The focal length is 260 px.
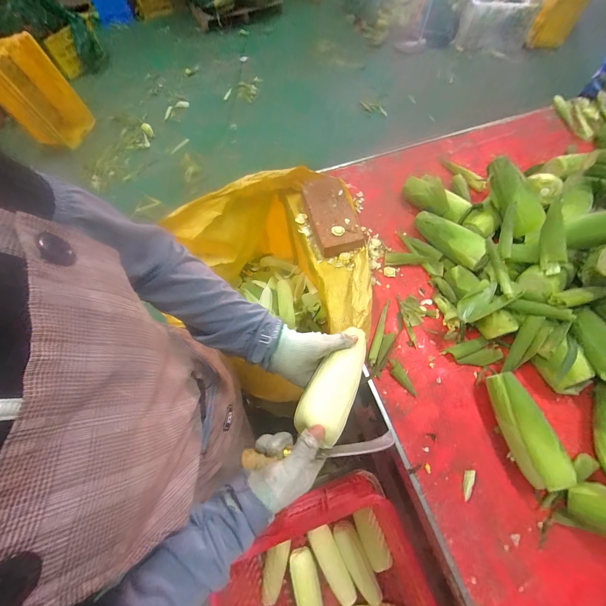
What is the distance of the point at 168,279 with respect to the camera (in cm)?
32.0

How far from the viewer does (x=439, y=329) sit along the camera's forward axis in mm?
602

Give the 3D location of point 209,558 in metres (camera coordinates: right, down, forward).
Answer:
(-0.090, 0.247, 0.252)

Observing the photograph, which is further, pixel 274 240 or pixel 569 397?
pixel 274 240

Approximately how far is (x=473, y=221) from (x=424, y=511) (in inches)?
25.32

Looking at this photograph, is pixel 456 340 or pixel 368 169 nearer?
pixel 456 340

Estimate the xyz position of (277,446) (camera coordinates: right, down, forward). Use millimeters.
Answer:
(-32, 181, 328)

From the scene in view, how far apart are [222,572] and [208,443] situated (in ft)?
0.510

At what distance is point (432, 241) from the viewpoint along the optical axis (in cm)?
66.3

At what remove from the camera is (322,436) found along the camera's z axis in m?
0.310

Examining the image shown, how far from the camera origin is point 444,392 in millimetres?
547

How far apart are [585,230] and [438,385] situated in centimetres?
41.5

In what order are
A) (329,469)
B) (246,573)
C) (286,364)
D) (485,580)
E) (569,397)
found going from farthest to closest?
(329,469) > (246,573) > (569,397) > (485,580) > (286,364)

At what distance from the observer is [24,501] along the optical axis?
0.426 ft

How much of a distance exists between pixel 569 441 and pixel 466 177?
67.6 cm

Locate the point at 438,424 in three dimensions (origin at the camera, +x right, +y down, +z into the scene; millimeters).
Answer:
(271, 244, 523)

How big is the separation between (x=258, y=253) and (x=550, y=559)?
1.093 metres

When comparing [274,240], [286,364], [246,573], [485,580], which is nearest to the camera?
[286,364]

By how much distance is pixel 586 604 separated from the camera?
1.350ft

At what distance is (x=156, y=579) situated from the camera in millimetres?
247

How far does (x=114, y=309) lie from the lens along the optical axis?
0.621ft

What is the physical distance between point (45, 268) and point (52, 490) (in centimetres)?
12.6

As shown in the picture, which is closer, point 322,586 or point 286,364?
point 286,364
